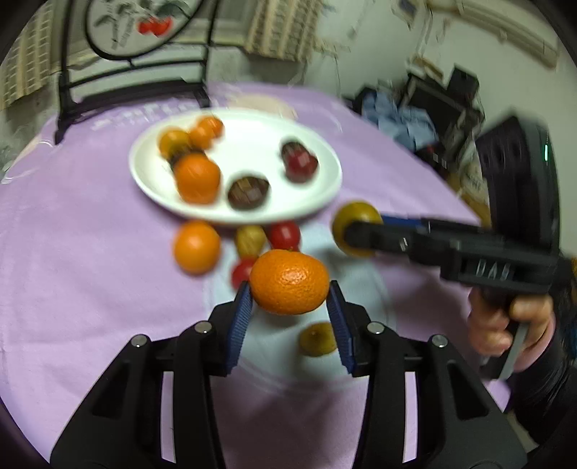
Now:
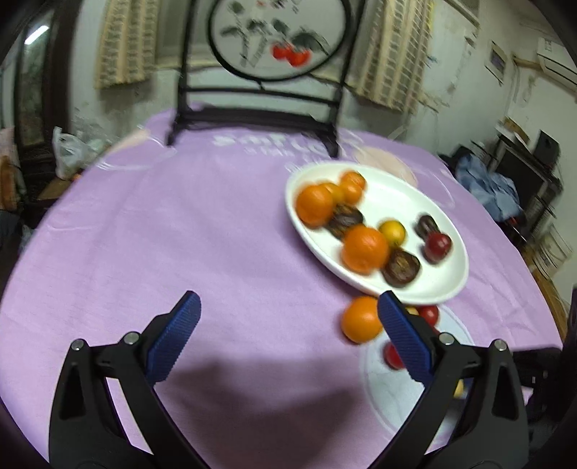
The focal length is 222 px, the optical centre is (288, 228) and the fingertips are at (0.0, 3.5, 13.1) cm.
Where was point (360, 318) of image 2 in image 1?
[186, 245]
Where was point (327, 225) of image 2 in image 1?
[171, 169]
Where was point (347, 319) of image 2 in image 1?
[178, 249]
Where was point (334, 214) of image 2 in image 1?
[173, 156]
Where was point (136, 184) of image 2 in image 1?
[27, 186]
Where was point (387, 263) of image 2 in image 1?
[230, 190]
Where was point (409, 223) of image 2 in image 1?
[274, 153]
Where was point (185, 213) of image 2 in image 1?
[59, 195]
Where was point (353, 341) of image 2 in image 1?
[190, 272]
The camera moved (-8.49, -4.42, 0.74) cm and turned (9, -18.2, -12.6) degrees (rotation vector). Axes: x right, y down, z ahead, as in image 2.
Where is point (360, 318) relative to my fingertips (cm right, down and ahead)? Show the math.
Match in image 1: (186, 245)
Lens distortion: too large to triangulate
Depth by eye ≈ 15.1 cm
Right of the camera ≈ 5.4 cm
Down from the camera ≈ 6.8 cm
From the fingertips = (right, down, depth) - fingertips = (5.4, 6.8, 15.1) - (0.0, 3.5, 13.1) = (5.4, 3.3, 2.0) cm
Between the fingers? no
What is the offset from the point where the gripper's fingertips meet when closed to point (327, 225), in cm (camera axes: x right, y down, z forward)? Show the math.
Match in image 1: (171, 169)
Lens distortion: too large to triangulate
Depth by eye ≈ 24.9 cm
Right of the camera = (x - centre x) · depth / focal length = (327 - 288) · 24.9 / 222 = 4.4 cm
Down from the camera = (y - centre y) · depth / focal length = (225 - 228) · 24.9 / 222 = -0.3 cm
From the fingertips = (right, down, depth) - fingertips = (4.4, -0.3, 24.9) - (0.0, 3.5, 13.1) = (4.4, -3.8, 11.8) cm
Between the fingers? no
